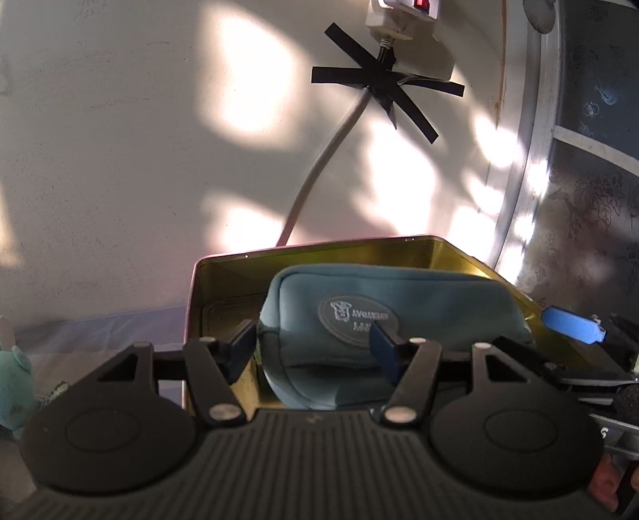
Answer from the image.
From the viewpoint of this photo, the gold tin at pixel 224,280 is 323 millimetres away.
Depth-wise, of pixel 75,225 and pixel 448,330, the nearer is pixel 448,330.
The range from the camera to pixel 455,299 is 181 millimetres.
With pixel 356,348 set to zero depth, pixel 378,144 sits at 203 millimetres.
Between pixel 174,356 and pixel 525,317, the nearer to the camera turns out to be pixel 174,356.
